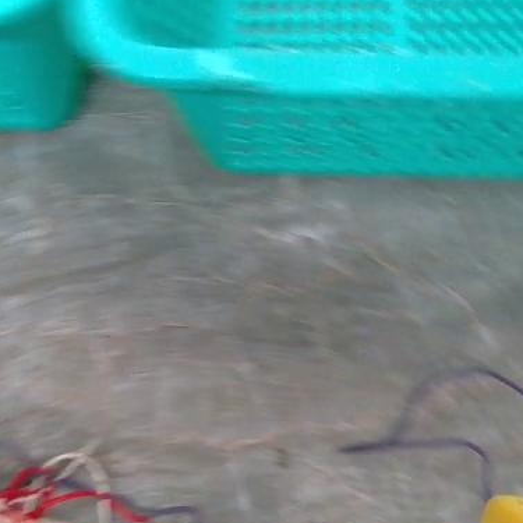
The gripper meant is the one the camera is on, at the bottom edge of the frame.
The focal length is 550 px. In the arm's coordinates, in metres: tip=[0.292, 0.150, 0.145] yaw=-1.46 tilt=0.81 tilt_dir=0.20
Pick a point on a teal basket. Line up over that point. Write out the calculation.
Teal basket: pixel (364, 80)
Where the gripper would land: (235, 518)
Gap right in the image ~ 0.042 m
Gap up in the image ~ 0.116 m
Image right, in the arm's axes = (cos(yaw), sin(yaw)) = (cos(-1.46), sin(-1.46)) = (0.111, -0.994)
Image up, in the arm's axes = (-sin(yaw), cos(yaw)) = (0.994, 0.111)
Move = gap right * image right + gap up * image up = 0.042 * (0.111, -0.994) + 0.116 * (0.994, 0.111) = (0.120, -0.029) m
New position = tip + move = (0.292, 0.150) + (0.120, -0.029) = (0.412, 0.121) m
Distance to move = sqrt(0.120**2 + (-0.029)**2) = 0.123 m
Lined up before the move (within 0.02 m)? 0.123 >= 0.02, so no
